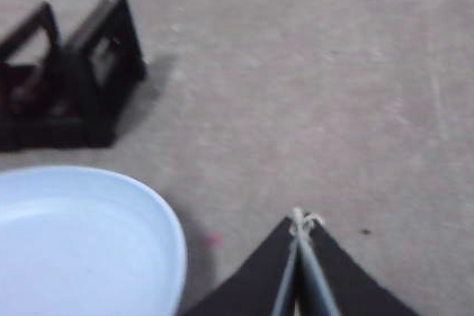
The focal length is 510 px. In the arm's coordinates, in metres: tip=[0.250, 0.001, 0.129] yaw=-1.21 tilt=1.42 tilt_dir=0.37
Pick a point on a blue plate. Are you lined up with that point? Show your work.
Blue plate: at (47, 255)
Where the gripper would land if lowered straight down: below the picture
Error right in the picture ≈ -0.151 m
Error up in the picture ≈ 0.115 m
Picture right, in the arm's axes = (cos(yaw), sin(yaw)) = (cos(-1.21), sin(-1.21)) = (0.353, -0.936)
Picture up, in the arm's axes = (-sin(yaw), cos(yaw)) = (0.936, 0.353)
Move = error right * picture right + error up * picture up = -0.151 * (0.353, -0.936) + 0.115 * (0.936, 0.353) = (0.054, 0.182) m
Target = tip + move = (0.250, 0.001) + (0.054, 0.182) = (0.304, 0.183) m
Distance to move = sqrt(0.054^2 + 0.182^2) = 0.190 m
Lined up (within 0.02 m)? 0.190 >= 0.02, so no
